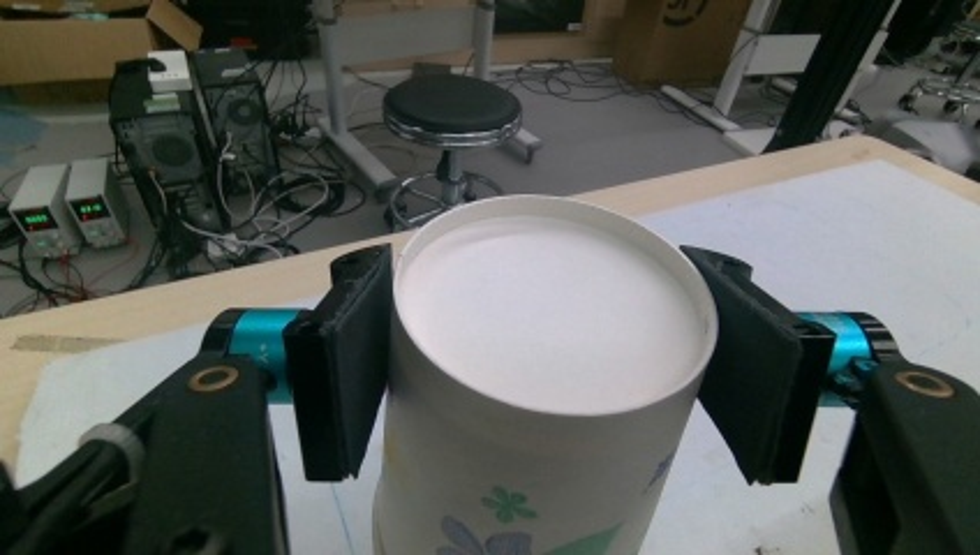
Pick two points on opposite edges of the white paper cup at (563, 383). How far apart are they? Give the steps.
Actual size ≈ 5.1 cm
Opposite edges: (391, 369), (695, 395)
Apparent size = √((695 - 391)² + (395 - 369)²) = 305 px
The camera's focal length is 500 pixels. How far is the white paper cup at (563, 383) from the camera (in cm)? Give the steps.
Depth = focal length · actual size / apparent size = 500 · 5.1 / 305 = 8.4 cm
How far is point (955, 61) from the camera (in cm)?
312.5
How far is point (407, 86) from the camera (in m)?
1.185
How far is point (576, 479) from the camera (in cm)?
7.7
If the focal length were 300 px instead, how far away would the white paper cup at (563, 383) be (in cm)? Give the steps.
Depth = focal length · actual size / apparent size = 300 · 5.1 / 305 = 5.0 cm
